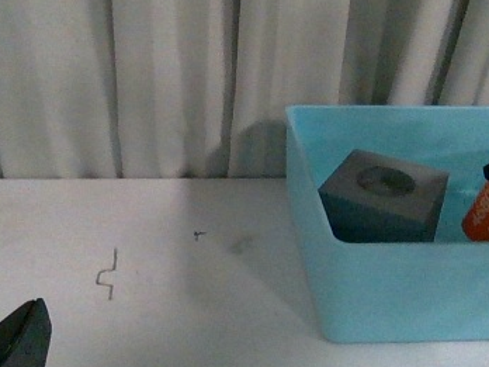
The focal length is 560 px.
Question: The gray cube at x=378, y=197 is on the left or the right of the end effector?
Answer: right

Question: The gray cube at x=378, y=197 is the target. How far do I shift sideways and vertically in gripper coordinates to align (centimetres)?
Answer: 12.6 cm to the right; 16.7 cm down

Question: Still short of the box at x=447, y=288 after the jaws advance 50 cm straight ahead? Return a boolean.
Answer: false

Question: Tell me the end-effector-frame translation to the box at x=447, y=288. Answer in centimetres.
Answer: 15.9 cm to the right; 19.4 cm down; 23.4 cm forward

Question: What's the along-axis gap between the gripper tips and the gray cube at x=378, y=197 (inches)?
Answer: ~12.4 in

